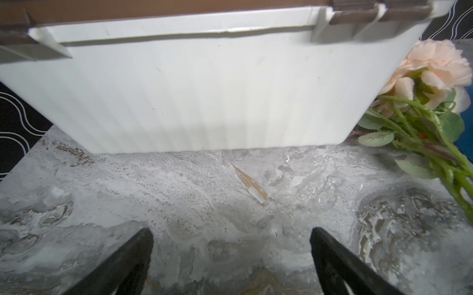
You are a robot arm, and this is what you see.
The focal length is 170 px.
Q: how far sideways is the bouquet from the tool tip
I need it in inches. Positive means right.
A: 6.8
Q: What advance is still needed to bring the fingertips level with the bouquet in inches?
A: 3.5
